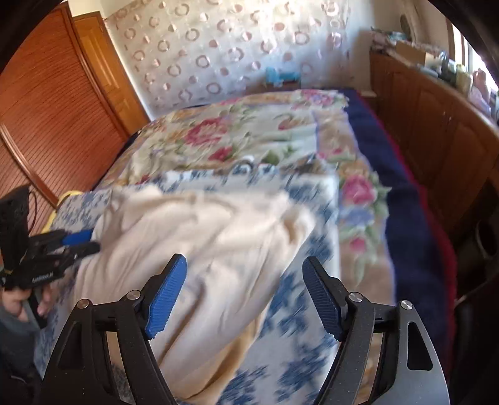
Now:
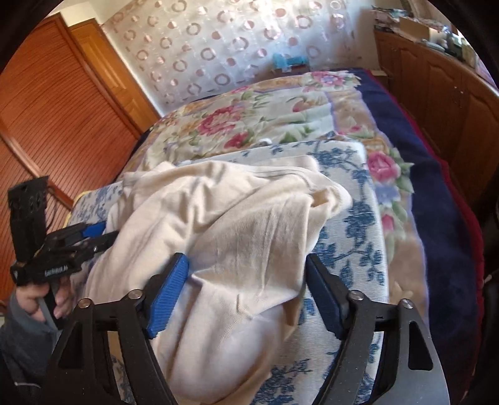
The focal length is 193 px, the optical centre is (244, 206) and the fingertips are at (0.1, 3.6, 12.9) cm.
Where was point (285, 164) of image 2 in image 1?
[258, 196]
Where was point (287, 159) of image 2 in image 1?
[261, 192]
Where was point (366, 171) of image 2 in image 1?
[333, 206]
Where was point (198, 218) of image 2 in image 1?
[182, 237]
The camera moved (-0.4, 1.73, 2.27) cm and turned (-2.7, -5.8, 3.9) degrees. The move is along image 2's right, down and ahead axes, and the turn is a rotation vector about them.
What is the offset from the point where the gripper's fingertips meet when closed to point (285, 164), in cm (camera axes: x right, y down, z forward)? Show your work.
Same point in image 1: (258, 196)
Lens distortion: too large to triangulate
Depth by eye ≈ 16.6 cm
Right of the camera = (x - centre x) * depth / focal length = (285 - 244) * 16.6 / 193 = 3.5 cm
Down from the camera = (y - centre y) * depth / focal length = (164 - 206) * 16.6 / 193 = -3.6 cm
Offset = (right, down, depth) - fingertips = (3.5, -3.6, 16.6) - (0.1, 3.6, 12.9) = (3.4, -7.2, 3.7) cm
If I closed now, would that point be between the fingertips? no
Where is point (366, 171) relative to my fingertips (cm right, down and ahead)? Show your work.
Same point in image 1: (333, 206)
Lens distortion: too large to triangulate
Depth by eye ≈ 13.9 cm
Right of the camera ≈ 10.5 cm
Down from the camera ≈ -3.0 cm
Offset = (right, down, depth) - fingertips = (10.5, -3.0, 13.9) - (0.1, 3.6, 12.9) = (10.4, -6.6, 1.0) cm
If I closed now, would that point be between the fingertips? no
